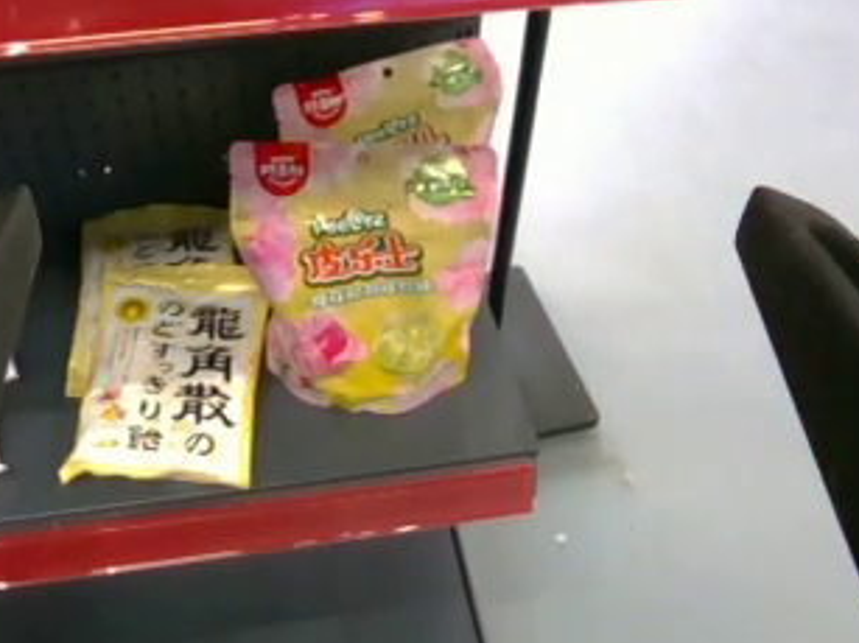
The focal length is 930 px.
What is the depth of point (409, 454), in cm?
66.7
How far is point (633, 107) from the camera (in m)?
1.710
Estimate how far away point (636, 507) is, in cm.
119.6
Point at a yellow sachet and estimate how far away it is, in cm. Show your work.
Location: (183, 311)
Opposite edges: (93, 368), (257, 385)
Span in pixels = sqrt((257 - 93)^2 + (385 - 368)^2) = 165 px
Real span ≈ 12.3 cm
Depth = focal length * real span / span in pixels = 930 * 12.3 / 165 = 69.3 cm
